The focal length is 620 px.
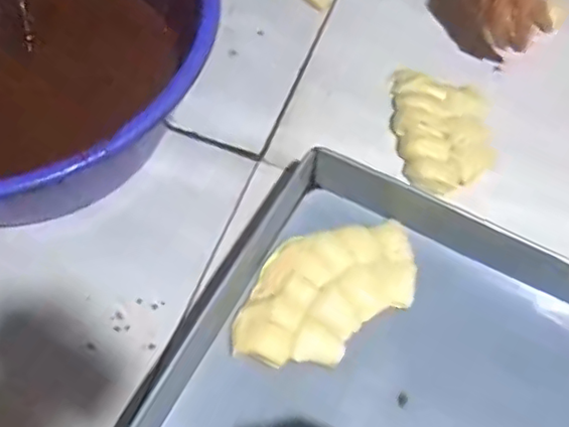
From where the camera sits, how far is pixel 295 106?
2.311 ft

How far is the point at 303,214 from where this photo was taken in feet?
2.053

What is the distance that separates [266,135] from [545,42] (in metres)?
0.366

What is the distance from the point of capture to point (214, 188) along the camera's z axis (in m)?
0.647

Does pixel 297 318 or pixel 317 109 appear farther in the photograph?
pixel 317 109

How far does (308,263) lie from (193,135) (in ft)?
0.652

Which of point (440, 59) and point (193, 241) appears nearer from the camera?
point (193, 241)

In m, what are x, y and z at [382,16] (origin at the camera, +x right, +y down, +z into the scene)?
(0.122, -0.246, 0.774)

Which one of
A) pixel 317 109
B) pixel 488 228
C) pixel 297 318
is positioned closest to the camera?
pixel 297 318

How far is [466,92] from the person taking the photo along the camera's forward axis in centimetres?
70.9

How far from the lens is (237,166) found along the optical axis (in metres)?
0.661

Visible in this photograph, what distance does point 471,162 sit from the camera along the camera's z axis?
25.84 inches

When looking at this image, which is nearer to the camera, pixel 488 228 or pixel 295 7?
pixel 488 228

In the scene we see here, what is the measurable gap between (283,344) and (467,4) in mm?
447

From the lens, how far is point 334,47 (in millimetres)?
750

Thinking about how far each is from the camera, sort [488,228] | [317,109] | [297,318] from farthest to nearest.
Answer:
[317,109] → [488,228] → [297,318]

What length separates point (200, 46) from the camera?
21.57 inches

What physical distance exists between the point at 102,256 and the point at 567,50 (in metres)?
0.592

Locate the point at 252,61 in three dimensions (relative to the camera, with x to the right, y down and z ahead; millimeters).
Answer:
(-38, -179, 731)

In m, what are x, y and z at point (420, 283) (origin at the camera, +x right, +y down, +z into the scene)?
(0.132, 0.068, 0.599)

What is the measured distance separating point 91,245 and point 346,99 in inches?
12.93

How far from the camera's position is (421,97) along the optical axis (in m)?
0.678

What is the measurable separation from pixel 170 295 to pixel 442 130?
331 mm
